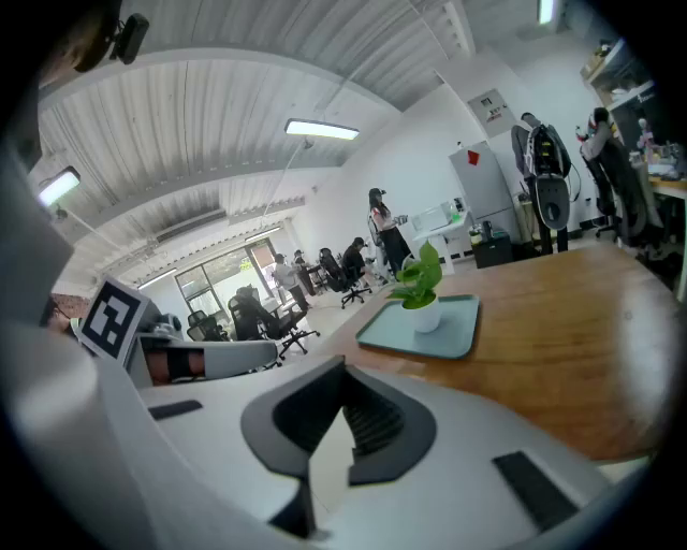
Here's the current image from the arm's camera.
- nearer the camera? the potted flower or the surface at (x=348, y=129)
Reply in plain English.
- The potted flower is closer.
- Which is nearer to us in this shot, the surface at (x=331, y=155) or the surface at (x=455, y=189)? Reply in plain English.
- Looks like the surface at (x=455, y=189).
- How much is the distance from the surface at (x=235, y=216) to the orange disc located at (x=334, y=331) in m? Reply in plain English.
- I can't find the orange disc in this picture.
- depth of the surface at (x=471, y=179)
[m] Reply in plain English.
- 1.48 m.
